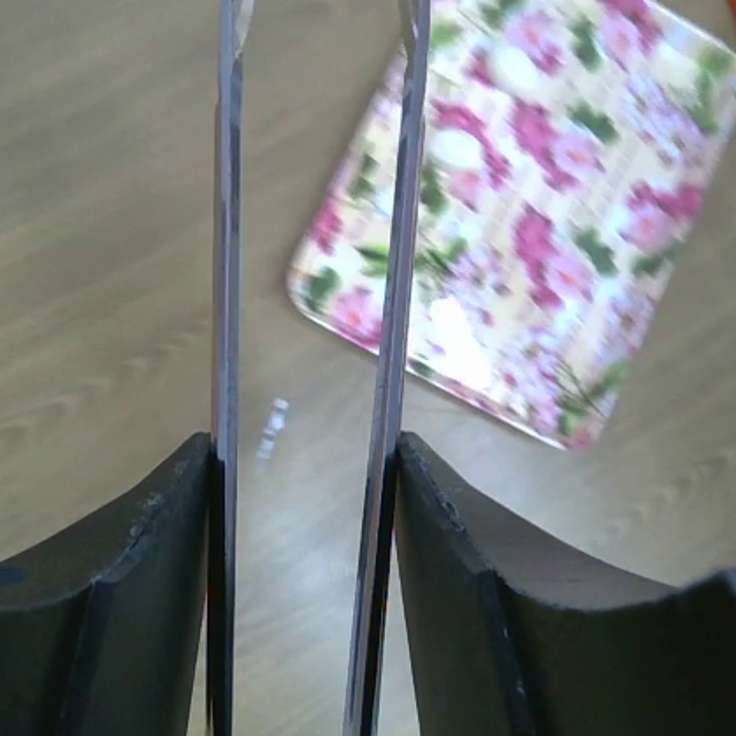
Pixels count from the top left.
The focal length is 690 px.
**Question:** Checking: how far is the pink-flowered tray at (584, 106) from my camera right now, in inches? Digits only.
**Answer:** 17.7

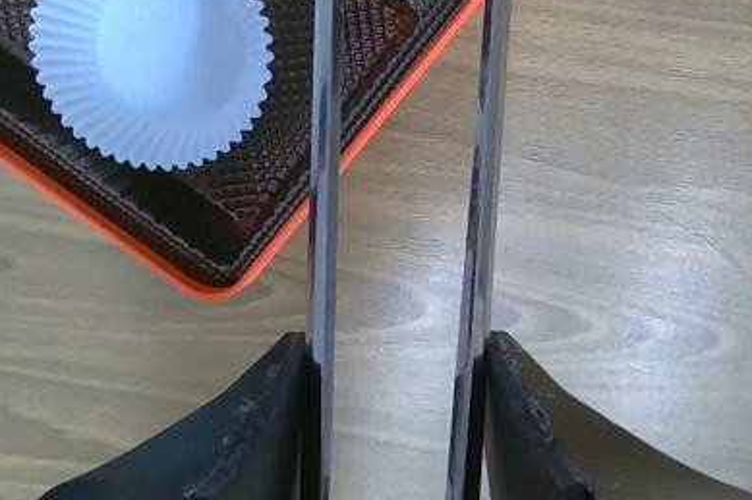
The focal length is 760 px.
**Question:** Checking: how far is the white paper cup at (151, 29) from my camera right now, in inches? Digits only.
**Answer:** 8.7

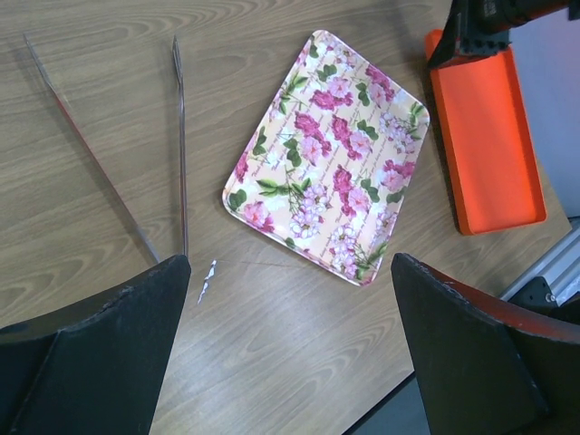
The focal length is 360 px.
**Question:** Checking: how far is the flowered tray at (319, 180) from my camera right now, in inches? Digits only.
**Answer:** 17.8

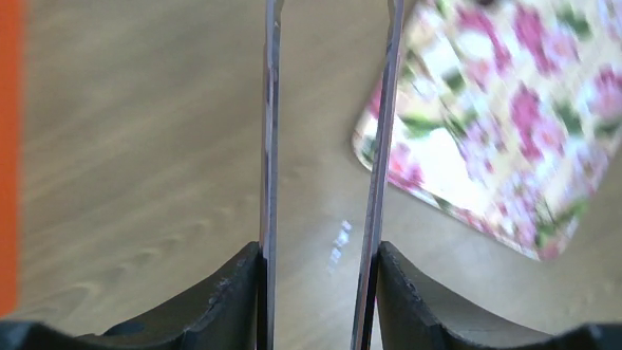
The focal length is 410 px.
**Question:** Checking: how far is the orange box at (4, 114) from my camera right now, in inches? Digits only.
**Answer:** 12.7

